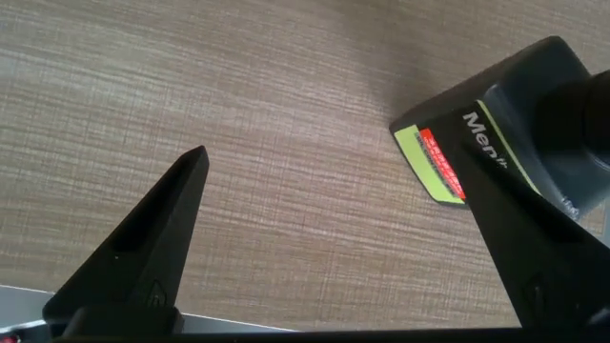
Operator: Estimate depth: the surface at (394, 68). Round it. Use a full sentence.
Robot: The depth at the surface at (394, 68) is 21 centimetres.
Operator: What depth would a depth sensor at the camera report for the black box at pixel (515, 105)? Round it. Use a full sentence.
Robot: The range from the camera to the black box at pixel (515, 105) is 12 centimetres.
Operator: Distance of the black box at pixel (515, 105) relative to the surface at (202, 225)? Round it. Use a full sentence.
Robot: From the surface at (202, 225) to the black box at pixel (515, 105) it is 18 centimetres.
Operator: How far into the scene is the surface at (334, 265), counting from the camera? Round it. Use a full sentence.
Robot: The image puts the surface at (334, 265) at a depth of 20 centimetres.
